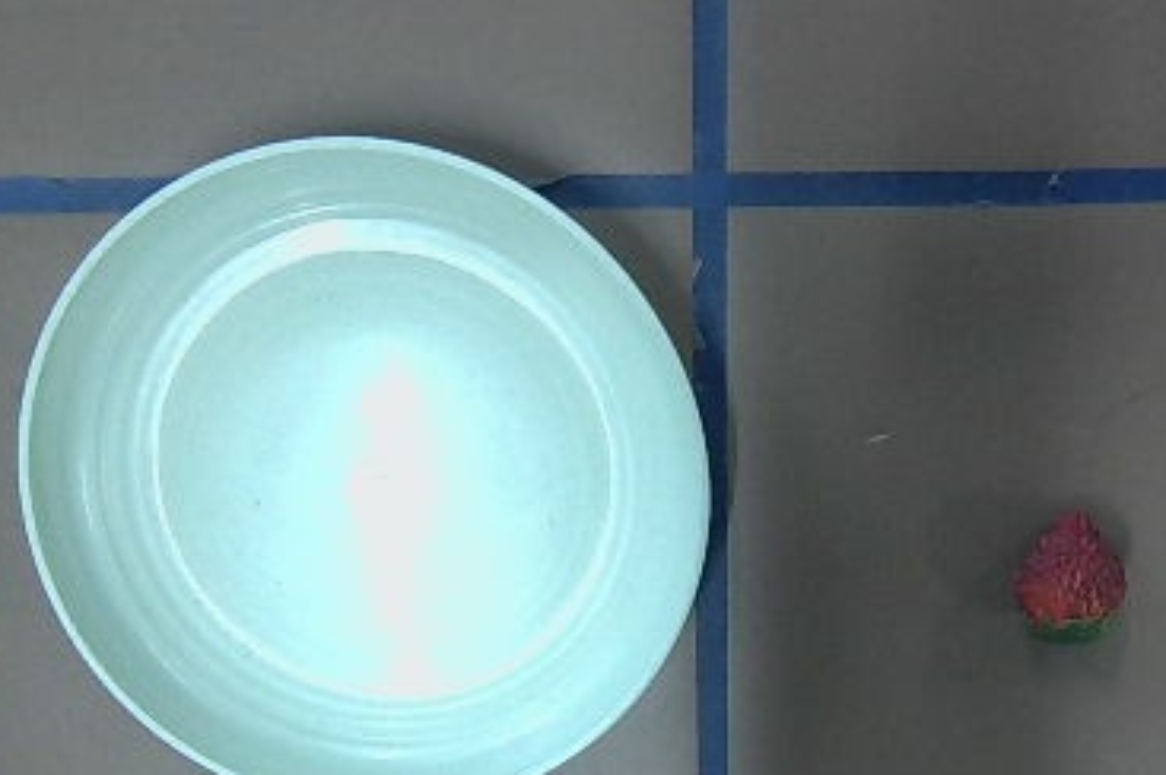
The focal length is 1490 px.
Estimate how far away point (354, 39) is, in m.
0.419
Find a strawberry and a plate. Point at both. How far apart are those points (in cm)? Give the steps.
Strawberry: pixel (1069, 579), depth ≈ 43.4 cm
Plate: pixel (370, 474), depth ≈ 44.5 cm
Gap in the image plane ≈ 20.9 cm
Depth gap = 44.5 - 43.4 = 1.1 cm
Total distance = sqrt(gap in the image plane^2 + depth gap^2) = sqrt(20.9^2 + 1.1^2) = 20.9 cm
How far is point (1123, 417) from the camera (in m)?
0.448
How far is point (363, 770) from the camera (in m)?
0.455
